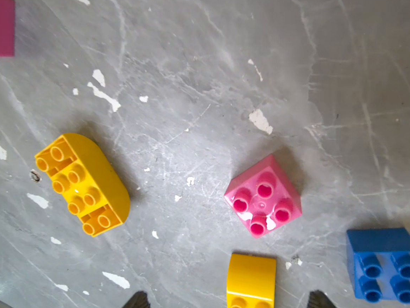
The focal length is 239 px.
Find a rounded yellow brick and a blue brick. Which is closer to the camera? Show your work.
Rounded yellow brick: pixel (251, 296), depth ~ 15.7 cm
Blue brick: pixel (383, 266), depth ~ 12.9 cm
Comparison: 12.9 < 15.7
Closer: blue brick
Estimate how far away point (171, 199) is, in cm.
16.9
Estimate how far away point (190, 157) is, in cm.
15.5
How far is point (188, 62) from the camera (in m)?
0.135
